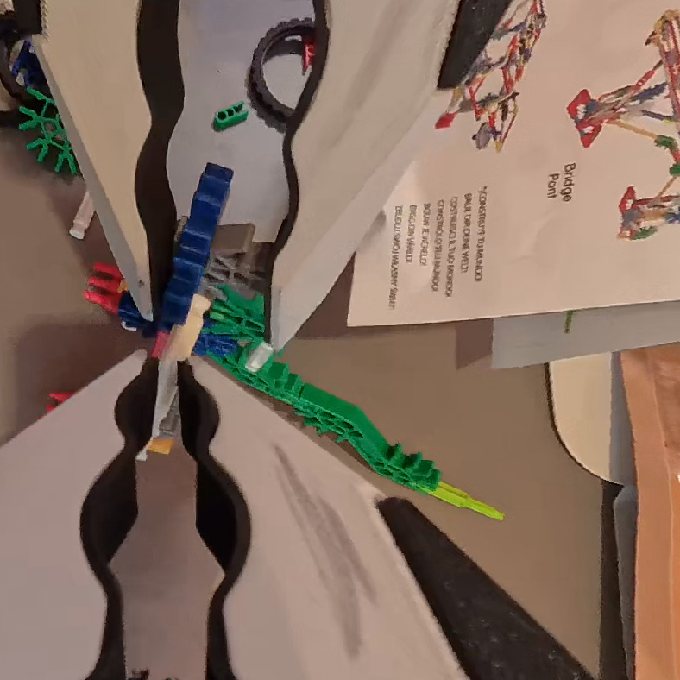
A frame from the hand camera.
between the surface at column 567, row 581 and the surface at column 156, row 229 which is further from camera
[A] the surface at column 156, row 229
[B] the surface at column 567, row 581
Answer: [B]
How far away from the viewer does the surface at column 654, row 84 sit?
[A] 97 millimeters
[B] 192 millimeters
Answer: [B]
depth of the surface at column 102, row 625
[A] 68 millimeters
[B] 129 millimeters
Answer: [A]
Tell me which of the surface at column 65, row 165 and the surface at column 78, row 72 is more distant from the lens.
[A] the surface at column 65, row 165
[B] the surface at column 78, row 72
Answer: [A]
What's the camera's distance to the surface at column 527, row 122?
[A] 97 millimeters
[B] 204 millimeters
Answer: [B]
Determine the distance from the surface at column 156, row 229 to the surface at column 654, row 84.
[A] 121 millimeters
[B] 66 millimeters
[C] 36 millimeters
[D] 222 millimeters
Answer: [A]
distance the surface at column 527, row 122 and the surface at column 567, row 581
[A] 100 millimeters
[B] 178 millimeters
[C] 56 millimeters
[D] 31 millimeters
Answer: [B]
Between the surface at column 78, row 72 and the surface at column 65, row 165, what's the distance?
[A] 121 millimeters
[B] 171 millimeters
Answer: [B]
